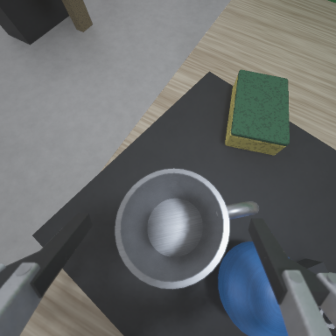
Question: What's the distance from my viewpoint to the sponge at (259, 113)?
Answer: Roughly 193 millimeters

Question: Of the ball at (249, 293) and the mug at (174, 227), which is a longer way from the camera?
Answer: The mug

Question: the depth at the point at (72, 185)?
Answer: Roughly 1089 millimeters

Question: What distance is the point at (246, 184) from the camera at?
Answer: Roughly 196 millimeters

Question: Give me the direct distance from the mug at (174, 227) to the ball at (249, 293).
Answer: Roughly 89 millimeters

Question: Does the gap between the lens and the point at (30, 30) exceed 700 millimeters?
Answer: Yes

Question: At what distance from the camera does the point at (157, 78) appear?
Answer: Roughly 1364 millimeters

